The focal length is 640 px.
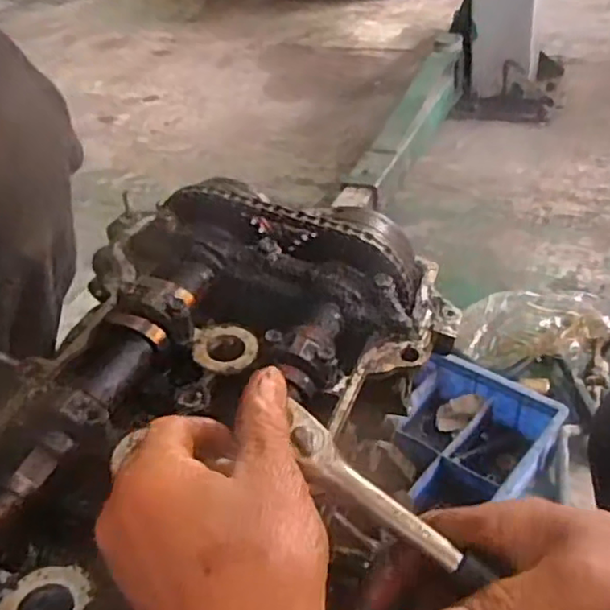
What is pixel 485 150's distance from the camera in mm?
1740

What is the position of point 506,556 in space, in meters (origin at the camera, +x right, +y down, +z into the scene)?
(0.083, 0.104, 0.248)

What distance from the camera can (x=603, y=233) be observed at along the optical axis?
1.390 m

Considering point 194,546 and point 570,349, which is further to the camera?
point 570,349

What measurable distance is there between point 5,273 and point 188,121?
2034 millimetres

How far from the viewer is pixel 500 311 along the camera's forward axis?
1127 millimetres

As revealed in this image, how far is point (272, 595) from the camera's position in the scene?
0.203 m

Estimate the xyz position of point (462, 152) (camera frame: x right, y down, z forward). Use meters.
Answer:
(0.430, -0.406, 1.727)

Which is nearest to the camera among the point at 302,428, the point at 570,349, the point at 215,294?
the point at 302,428

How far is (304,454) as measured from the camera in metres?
0.274

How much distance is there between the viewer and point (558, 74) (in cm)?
210.7

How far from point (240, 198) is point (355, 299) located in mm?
105

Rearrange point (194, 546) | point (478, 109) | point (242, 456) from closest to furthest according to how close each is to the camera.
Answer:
point (194, 546) < point (242, 456) < point (478, 109)

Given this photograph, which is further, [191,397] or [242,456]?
[191,397]

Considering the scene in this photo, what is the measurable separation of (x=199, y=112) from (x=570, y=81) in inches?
53.59

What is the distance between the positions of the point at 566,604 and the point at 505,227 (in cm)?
133.7

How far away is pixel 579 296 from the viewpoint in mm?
1054

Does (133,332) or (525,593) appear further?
(133,332)

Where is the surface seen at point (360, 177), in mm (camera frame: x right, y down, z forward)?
(132, -284, 1465)

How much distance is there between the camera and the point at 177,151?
2523mm

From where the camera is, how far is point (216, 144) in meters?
2.571

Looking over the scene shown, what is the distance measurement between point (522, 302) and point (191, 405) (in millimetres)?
874

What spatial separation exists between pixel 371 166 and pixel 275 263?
110.9 centimetres
